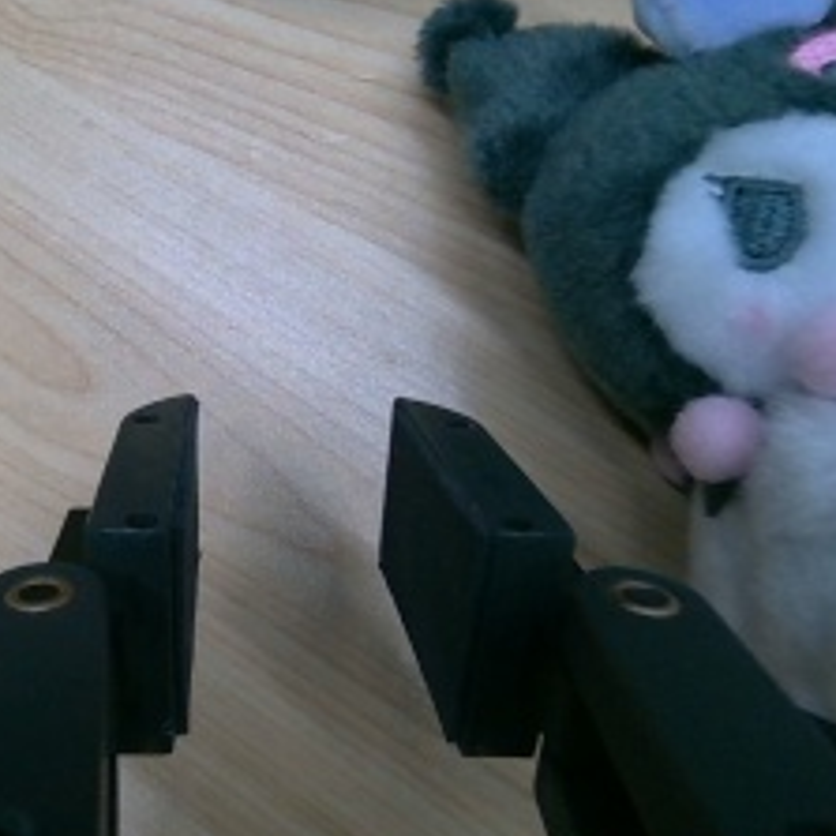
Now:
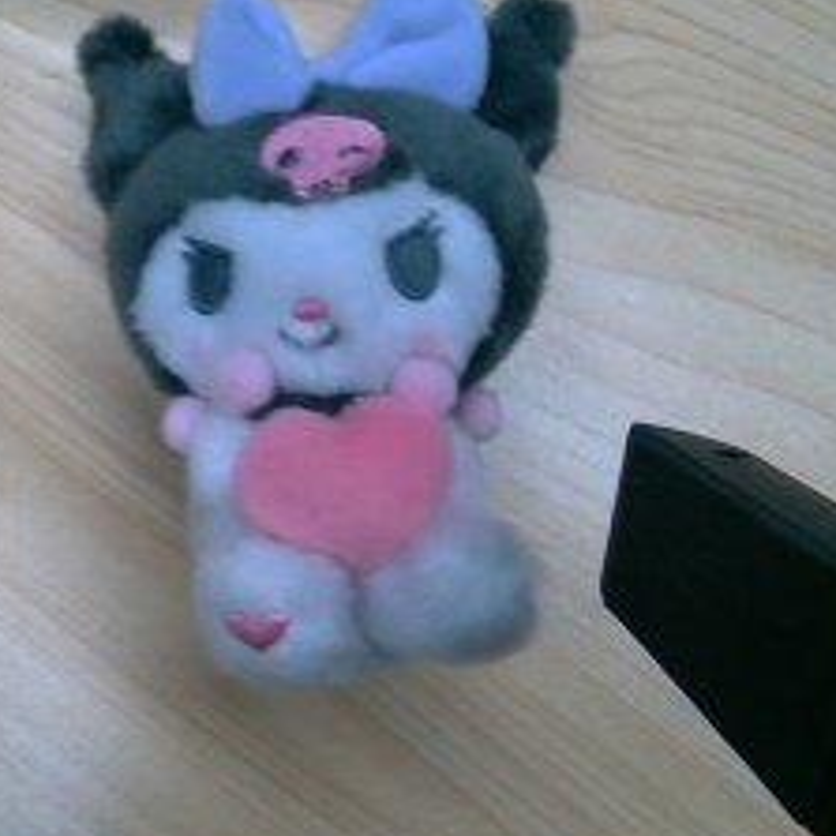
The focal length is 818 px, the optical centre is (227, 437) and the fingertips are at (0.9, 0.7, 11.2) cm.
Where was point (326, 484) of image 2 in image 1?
out of view
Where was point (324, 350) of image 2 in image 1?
out of view
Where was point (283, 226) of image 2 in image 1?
out of view
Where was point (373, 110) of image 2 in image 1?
out of view
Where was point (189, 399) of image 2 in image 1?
[721, 399]
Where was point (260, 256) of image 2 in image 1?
out of view
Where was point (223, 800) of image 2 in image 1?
out of view
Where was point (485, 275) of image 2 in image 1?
out of view
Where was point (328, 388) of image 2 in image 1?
out of view
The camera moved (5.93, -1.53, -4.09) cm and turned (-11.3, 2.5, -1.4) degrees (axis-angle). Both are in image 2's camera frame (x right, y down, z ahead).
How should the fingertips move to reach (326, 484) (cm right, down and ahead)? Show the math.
Match in image 1: out of view, so can't triangulate
Depth ≈ 11.2 cm
Right of the camera = (x - centre x) · depth / focal length = (326 - 227) · 11.2 / 818 = 1.4 cm
Down from the camera = (y - centre y) · depth / focal length = (484 - 437) · 11.2 / 818 = 0.6 cm
From the fingertips = (right, down, depth) - fingertips = (1.4, 0.6, 11.2) - (0.9, 0.7, 11.2) = (0.5, -0.1, 0.0) cm
Between the fingers? yes
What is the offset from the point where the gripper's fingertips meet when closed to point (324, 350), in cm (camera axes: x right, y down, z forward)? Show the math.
Match in image 1: out of view, so can't triangulate
Depth ≈ 12.3 cm
Right of the camera = (x - centre x) · depth / focal length = (324 - 227) · 12.3 / 818 = 1.5 cm
Down from the camera = (y - centre y) · depth / focal length = (350 - 437) · 12.3 / 818 = -1.3 cm
From the fingertips = (right, down, depth) - fingertips = (1.5, -1.3, 12.3) - (0.9, 0.7, 11.2) = (0.6, -2.0, 1.1) cm
Between the fingers? no
